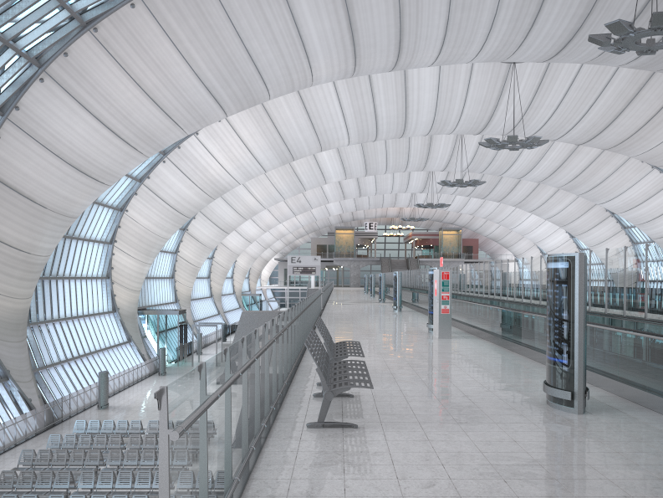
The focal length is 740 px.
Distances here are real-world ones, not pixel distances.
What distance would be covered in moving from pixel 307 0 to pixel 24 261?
634 inches

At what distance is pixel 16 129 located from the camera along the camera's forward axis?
2813cm

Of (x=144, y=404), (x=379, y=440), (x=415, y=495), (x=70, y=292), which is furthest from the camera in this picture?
(x=70, y=292)

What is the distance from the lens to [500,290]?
2443 centimetres

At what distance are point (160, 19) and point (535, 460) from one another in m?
24.2

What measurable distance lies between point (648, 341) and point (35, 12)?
21690 mm

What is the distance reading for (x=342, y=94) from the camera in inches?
1784

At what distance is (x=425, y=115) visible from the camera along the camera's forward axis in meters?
48.4

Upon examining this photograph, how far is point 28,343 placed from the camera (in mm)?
34865

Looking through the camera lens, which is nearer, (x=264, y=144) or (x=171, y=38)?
(x=171, y=38)

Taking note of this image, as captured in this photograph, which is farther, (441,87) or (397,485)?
(441,87)

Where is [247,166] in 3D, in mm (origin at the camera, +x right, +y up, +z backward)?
(-5522, 5408, -49557)

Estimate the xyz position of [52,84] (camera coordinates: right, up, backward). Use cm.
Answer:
(-1012, 596, -2749)

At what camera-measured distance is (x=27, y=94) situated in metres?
27.4

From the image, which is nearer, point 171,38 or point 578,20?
point 171,38

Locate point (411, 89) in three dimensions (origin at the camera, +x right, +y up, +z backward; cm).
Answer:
(493, 971, -4566)

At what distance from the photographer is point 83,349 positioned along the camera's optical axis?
41329mm

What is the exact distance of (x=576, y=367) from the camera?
851cm

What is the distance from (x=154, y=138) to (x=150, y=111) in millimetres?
2120

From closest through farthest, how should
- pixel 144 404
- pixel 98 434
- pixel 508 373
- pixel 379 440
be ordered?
pixel 379 440, pixel 508 373, pixel 98 434, pixel 144 404

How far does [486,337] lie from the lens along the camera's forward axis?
18812mm

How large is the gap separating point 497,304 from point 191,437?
20727 mm

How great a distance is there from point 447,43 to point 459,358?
20.9 meters
